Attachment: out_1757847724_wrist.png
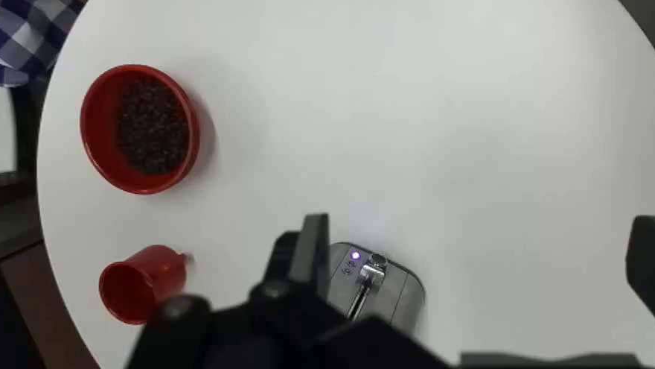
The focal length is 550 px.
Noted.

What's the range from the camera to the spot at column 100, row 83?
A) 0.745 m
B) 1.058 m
A
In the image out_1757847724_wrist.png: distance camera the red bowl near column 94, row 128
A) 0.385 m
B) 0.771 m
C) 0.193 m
B
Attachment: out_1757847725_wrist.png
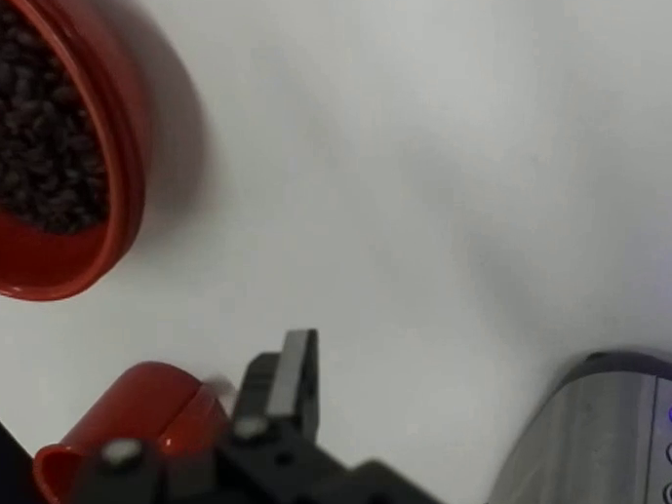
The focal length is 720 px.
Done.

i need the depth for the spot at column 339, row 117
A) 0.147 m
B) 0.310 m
B
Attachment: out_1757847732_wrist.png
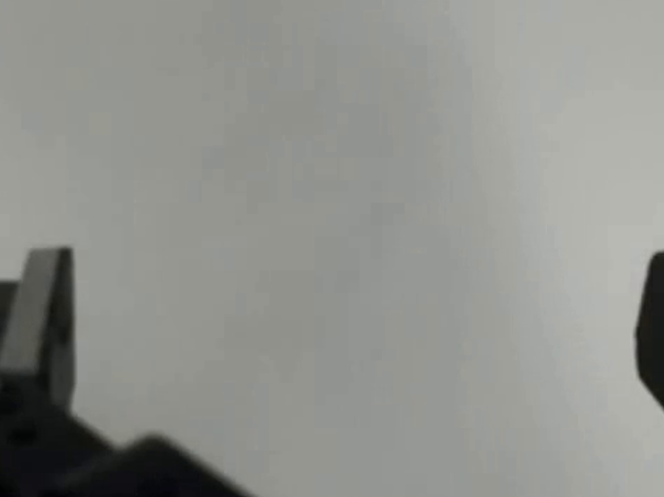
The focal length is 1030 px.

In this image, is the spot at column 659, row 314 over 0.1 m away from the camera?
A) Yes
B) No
A
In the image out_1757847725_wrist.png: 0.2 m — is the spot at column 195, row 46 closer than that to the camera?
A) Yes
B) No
B
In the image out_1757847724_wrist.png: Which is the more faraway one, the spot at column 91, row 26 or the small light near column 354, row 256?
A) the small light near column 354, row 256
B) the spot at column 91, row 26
B
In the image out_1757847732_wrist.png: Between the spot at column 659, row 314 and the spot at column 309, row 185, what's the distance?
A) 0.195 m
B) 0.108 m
A
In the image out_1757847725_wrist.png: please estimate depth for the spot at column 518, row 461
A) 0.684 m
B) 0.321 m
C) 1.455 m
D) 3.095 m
B
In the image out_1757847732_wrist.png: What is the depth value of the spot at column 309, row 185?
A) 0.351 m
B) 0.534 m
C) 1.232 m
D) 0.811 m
A
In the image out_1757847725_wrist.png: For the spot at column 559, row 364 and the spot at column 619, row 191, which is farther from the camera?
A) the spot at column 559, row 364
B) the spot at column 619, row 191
A
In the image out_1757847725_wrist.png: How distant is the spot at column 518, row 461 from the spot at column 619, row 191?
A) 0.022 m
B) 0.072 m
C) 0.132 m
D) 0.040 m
C
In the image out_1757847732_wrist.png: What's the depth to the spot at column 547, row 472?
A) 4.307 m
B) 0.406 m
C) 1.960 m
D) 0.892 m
B
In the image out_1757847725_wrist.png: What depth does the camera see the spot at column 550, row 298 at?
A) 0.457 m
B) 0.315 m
B
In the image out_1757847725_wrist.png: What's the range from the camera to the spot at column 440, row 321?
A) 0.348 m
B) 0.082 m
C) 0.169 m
A
